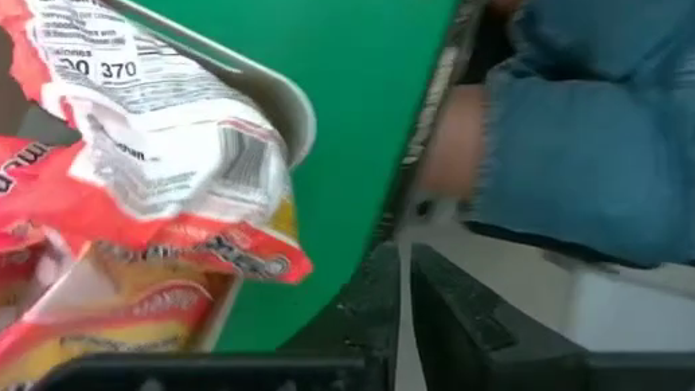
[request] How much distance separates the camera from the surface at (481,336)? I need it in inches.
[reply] 2.4 inches.
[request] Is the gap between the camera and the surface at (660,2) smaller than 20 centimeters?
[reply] Nope.
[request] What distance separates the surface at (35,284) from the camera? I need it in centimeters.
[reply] 15.7 centimeters.
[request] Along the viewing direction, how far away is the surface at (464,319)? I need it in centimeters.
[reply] 6.7 centimeters.
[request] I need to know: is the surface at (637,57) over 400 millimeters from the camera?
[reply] Yep.
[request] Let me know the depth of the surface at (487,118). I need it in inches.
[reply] 20.0 inches.
